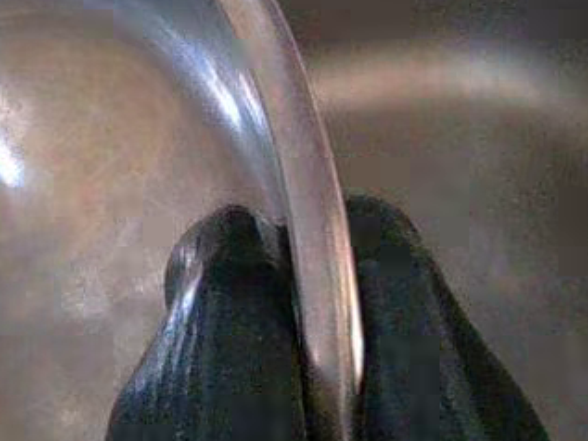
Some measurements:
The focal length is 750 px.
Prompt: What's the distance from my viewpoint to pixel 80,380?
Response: 123 millimeters

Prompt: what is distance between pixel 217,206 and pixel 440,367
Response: 54 millimeters

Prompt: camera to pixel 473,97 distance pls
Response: 283 millimeters

